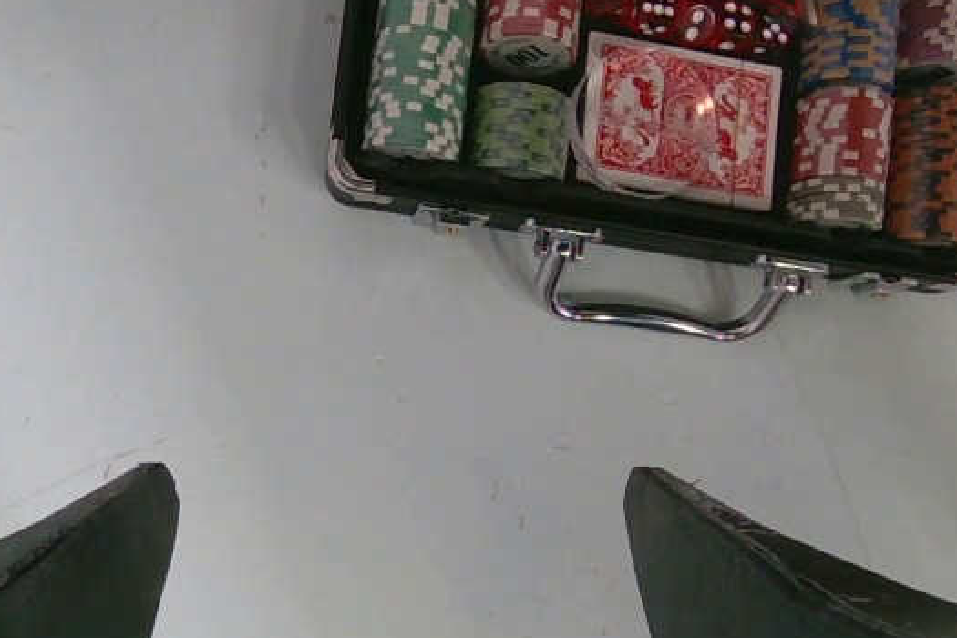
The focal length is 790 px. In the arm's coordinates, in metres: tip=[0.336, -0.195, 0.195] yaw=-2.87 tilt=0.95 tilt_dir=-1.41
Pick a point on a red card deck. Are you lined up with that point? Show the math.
Red card deck: at (684, 119)
Going straight down, the gripper lands at: (333, 456)
Error right in the picture ~ 0.145 m
Error up in the picture ~ 0.141 m
Picture right, in the arm's axes = (cos(yaw), sin(yaw)) = (cos(-2.87), sin(-2.87)) = (-0.963, -0.268)
Picture up, in the arm's axes = (-sin(yaw), cos(yaw)) = (0.268, -0.963)
Move = error right * picture right + error up * picture up = 0.145 * (-0.963, -0.268) + 0.141 * (0.268, -0.963) = (-0.102, -0.175) m
New position = tip + move = (0.336, -0.195) + (-0.102, -0.175) = (0.234, -0.370) m
Distance to move = sqrt((-0.102)**2 + (-0.175)**2) = 0.203 m
Lined up (within 0.02 m)? 0.203 >= 0.02, so no
